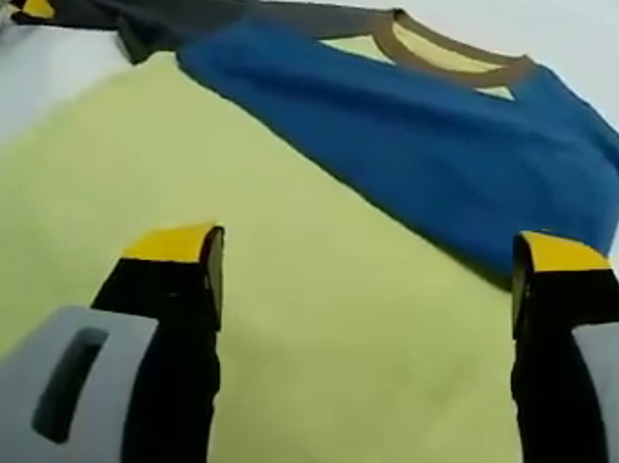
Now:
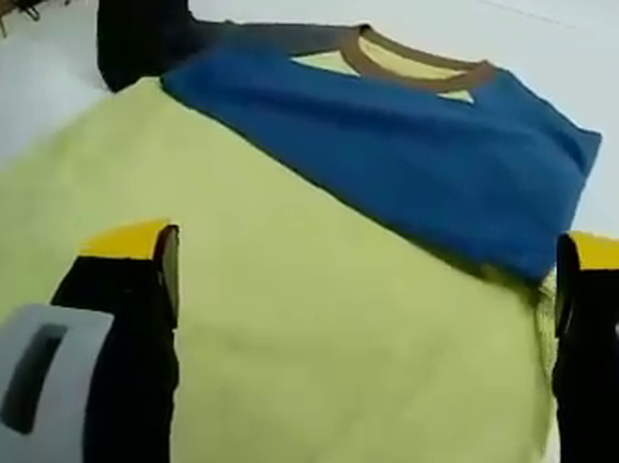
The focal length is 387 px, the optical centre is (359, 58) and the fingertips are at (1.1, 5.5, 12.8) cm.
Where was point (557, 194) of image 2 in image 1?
[597, 206]
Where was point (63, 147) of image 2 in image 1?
[71, 125]
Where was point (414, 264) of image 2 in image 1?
[441, 273]
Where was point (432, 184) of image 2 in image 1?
[467, 187]
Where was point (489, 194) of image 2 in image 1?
[526, 202]
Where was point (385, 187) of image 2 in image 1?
[414, 187]
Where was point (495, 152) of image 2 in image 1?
[534, 156]
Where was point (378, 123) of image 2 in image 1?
[410, 117]
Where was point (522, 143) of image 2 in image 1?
[563, 148]
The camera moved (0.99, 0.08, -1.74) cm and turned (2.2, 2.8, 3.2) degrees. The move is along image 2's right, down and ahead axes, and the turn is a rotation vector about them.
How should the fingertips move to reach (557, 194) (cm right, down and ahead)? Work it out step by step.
In image 1: (597, 206)
Lens distortion: too large to triangulate
Depth ≈ 19.4 cm
Right of the camera ≈ 11.5 cm
Down from the camera ≈ 7.9 cm
Offset = (right, down, depth) − fingertips = (11.5, 7.9, 19.4) − (1.1, 5.5, 12.8) = (10.4, 2.4, 6.6) cm
Is that point where the fingertips would close? no
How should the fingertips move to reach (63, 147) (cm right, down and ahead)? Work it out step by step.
In image 1: (71, 125)
Lens distortion: too large to triangulate
Depth ≈ 21.8 cm
Right of the camera ≈ -21.9 cm
Down from the camera ≈ 6.6 cm
Offset = (right, down, depth) − fingertips = (-21.9, 6.6, 21.8) − (1.1, 5.5, 12.8) = (-23.0, 1.1, 9.0) cm
Is that point where the fingertips would close? no
